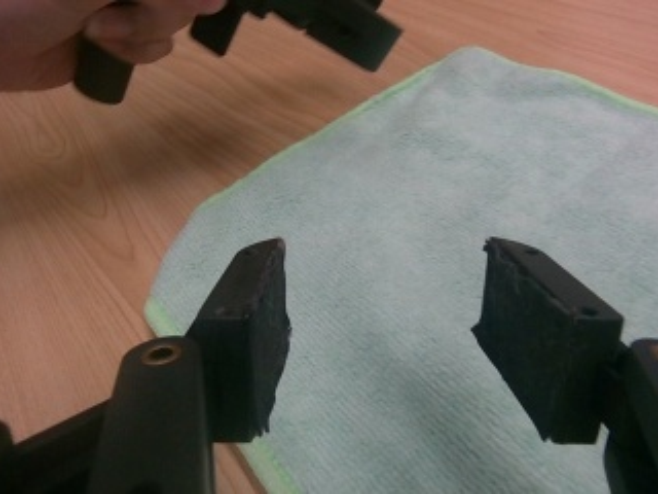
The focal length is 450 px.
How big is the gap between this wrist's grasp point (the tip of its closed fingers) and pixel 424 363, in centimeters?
5.9

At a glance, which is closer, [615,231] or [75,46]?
[615,231]

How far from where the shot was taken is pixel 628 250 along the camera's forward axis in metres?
0.17

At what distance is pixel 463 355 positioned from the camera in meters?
0.16

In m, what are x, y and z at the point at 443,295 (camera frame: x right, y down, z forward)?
(0.045, 0.019, 0.173)

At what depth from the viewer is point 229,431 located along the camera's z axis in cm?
7.5

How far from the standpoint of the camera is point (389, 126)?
250mm

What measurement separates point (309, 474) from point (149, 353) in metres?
0.09

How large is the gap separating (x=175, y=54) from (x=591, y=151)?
30.2cm

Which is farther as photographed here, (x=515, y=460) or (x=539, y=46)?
(x=539, y=46)

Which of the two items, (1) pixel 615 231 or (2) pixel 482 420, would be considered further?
(1) pixel 615 231

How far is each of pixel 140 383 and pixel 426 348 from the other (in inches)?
4.59

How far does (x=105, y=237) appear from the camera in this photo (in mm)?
226

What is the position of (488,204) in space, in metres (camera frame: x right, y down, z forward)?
(0.072, -0.019, 0.200)

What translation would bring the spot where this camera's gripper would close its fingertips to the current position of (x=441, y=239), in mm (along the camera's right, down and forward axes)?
(35, -12, 79)

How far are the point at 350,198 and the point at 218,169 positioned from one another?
79 millimetres

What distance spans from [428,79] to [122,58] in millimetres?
172

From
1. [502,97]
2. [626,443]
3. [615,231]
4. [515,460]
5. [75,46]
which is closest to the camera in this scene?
[626,443]

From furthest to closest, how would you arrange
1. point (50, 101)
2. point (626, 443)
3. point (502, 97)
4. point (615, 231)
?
1. point (50, 101)
2. point (502, 97)
3. point (615, 231)
4. point (626, 443)

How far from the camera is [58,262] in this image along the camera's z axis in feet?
0.72

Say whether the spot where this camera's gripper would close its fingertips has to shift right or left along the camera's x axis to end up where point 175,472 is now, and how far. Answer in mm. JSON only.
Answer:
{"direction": "left", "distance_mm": 30}

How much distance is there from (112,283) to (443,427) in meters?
0.15

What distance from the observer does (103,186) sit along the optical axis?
254mm

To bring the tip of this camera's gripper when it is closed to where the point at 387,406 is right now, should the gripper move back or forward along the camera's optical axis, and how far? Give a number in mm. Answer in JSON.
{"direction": "forward", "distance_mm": 37}

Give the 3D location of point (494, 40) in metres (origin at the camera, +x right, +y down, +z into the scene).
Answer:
(0.112, -0.139, 0.295)

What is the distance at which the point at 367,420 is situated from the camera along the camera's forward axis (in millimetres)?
147

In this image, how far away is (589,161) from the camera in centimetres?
20.8
